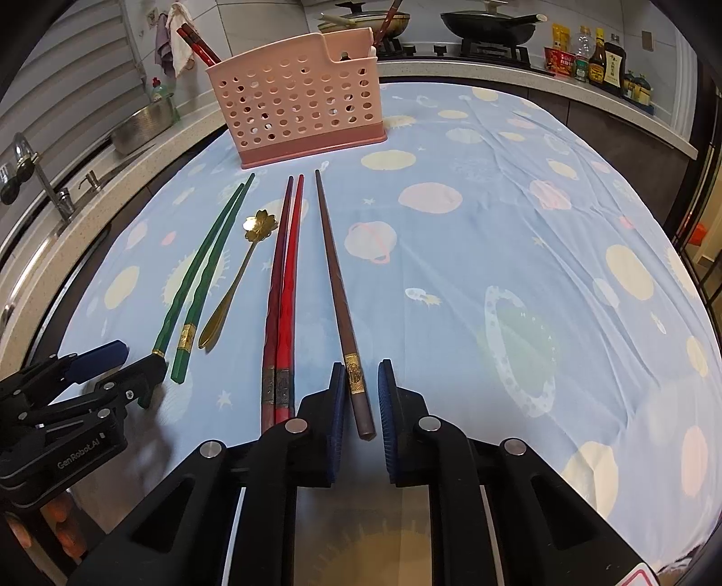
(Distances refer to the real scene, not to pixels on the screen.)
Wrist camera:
A straight line from the spot at pixel (371, 418) to the spot at pixel (395, 489) would be 3.3 centimetres long.
The distance of the spot at pixel (335, 487) from the spot at pixel (219, 98) is about 36.7 centimetres.
Of the spot at pixel (371, 418) and the spot at pixel (395, 489), the one farther from the camera is the spot at pixel (371, 418).
The camera's distance to the spot at pixel (566, 257) comes out to 15.0 centimetres.
